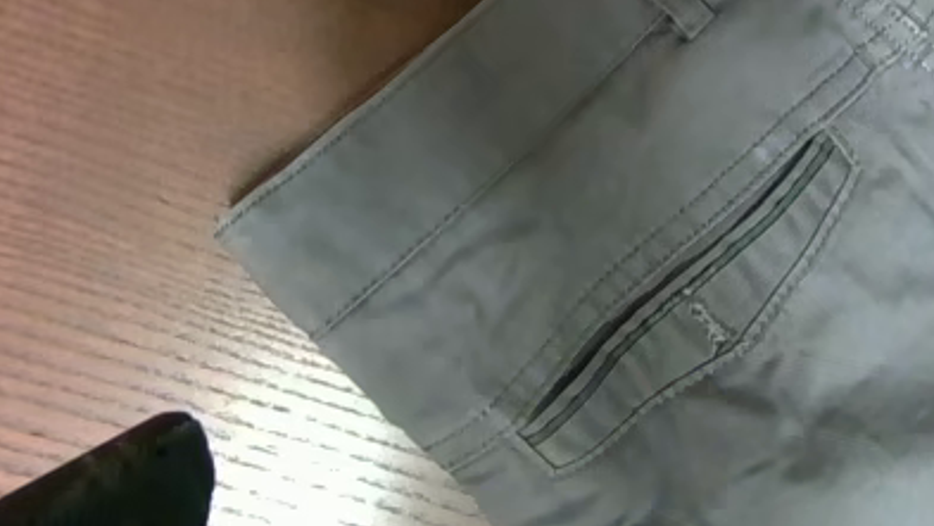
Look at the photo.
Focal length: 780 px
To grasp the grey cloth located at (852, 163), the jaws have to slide right.
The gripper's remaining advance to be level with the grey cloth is 6.2 inches.
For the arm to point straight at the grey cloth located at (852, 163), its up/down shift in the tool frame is 1.4 inches down.
